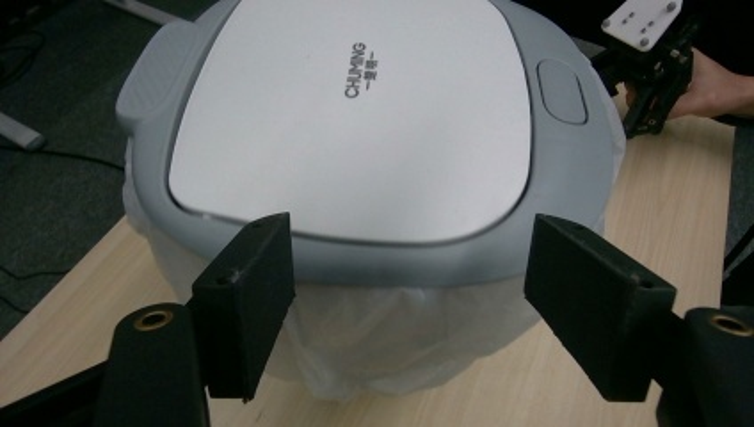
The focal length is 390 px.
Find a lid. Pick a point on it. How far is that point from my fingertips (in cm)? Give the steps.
Where the fingertips would meet: at (410, 239), depth ~ 11.4 cm
Lid: at (356, 128), depth ~ 16.4 cm
Ahead = object depth - fingertip depth = 16.4 - 11.4 = 5.0 cm
Right of the fingertips ~ -1.8 cm
Down from the fingertips ~ -4.3 cm
Total distance = sqrt(ahead**2 + right**2 + down**2) = sqrt(5.0**2 + (-1.8)**2 + (-4.3)**2) = 6.8 cm
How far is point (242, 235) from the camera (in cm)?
8.7
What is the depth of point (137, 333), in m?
0.062
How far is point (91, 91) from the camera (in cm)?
148.3
